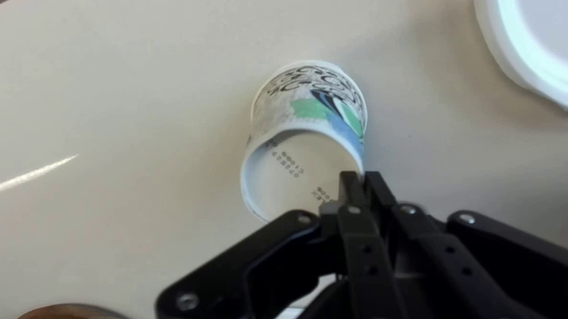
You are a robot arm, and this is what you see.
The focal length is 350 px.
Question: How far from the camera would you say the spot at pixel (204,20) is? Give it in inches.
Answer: approx. 10.5 inches

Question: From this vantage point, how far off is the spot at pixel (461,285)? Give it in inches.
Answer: approx. 3.2 inches

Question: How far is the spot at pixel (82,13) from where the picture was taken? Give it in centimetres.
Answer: approx. 27.0 centimetres

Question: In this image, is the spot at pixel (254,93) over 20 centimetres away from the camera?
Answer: yes

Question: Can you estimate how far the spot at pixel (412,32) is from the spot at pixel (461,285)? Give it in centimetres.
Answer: approx. 22.2 centimetres

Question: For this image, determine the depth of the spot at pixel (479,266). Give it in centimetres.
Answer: approx. 9.0 centimetres

